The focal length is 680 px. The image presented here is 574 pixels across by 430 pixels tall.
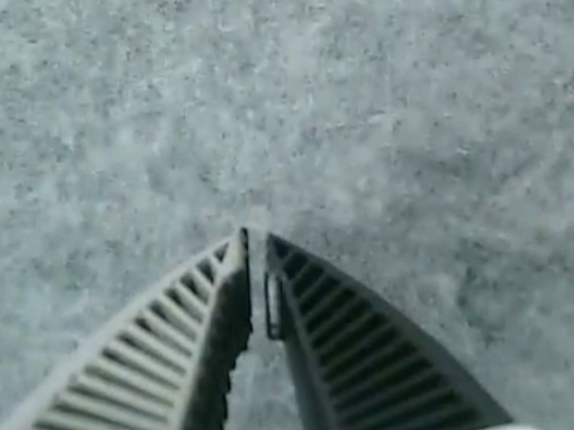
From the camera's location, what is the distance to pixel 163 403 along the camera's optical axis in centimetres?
9.1

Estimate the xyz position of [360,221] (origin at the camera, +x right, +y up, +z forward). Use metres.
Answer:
(0.018, -0.002, 0.165)

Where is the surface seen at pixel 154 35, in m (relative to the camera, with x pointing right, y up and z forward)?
(-0.034, 0.046, 0.171)

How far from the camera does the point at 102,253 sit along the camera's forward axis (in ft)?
0.518

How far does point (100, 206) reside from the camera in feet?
0.525

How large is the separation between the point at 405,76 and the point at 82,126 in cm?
8.3

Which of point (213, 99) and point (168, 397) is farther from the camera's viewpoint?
point (213, 99)

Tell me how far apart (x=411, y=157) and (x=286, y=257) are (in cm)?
6.0

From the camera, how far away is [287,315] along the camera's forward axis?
0.113 meters

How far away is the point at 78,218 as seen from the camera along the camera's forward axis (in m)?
0.159

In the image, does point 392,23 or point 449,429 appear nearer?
point 449,429

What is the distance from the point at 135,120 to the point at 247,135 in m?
0.027

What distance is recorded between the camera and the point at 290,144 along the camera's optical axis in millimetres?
168

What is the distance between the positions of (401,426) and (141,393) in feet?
0.112

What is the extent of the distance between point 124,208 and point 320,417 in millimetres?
85

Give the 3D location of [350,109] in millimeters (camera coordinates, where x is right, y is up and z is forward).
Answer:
(16, 27, 172)

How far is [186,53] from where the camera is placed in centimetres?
17.1

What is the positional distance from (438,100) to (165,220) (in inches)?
3.02

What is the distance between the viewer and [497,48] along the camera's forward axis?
181 mm

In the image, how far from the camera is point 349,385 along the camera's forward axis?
94 millimetres

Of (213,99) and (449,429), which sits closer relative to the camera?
(449,429)
